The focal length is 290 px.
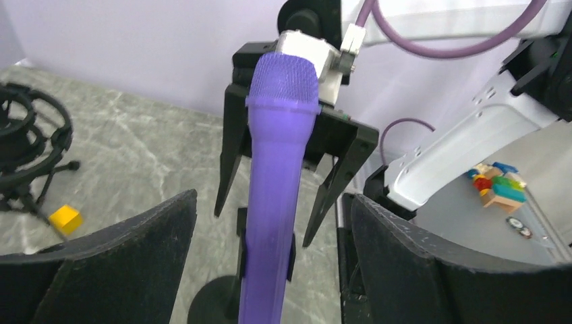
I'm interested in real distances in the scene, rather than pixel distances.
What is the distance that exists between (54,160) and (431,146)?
391mm

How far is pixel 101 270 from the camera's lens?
0.072m

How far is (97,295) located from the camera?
7.1 cm

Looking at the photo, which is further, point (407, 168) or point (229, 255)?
point (229, 255)

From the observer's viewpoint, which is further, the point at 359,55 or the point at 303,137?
the point at 359,55

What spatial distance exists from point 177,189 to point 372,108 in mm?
460

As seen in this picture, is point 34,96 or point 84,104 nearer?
point 34,96

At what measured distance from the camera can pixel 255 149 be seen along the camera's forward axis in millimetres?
188

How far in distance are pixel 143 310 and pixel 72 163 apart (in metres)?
0.472

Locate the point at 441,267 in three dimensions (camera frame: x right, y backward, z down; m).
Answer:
(0.035, -0.065, 0.023)

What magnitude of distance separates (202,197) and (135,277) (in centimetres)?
42.6

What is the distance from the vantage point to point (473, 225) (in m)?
0.636

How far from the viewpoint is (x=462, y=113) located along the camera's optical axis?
337 mm

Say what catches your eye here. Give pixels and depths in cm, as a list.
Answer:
- mic [280, 169]: 18.6 cm

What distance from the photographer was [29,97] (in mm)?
247

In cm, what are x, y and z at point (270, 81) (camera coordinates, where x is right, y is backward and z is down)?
(-0.9, -17.3, -4.9)

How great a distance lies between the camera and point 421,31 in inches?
10.45

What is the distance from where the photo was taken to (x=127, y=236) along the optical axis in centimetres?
8.6
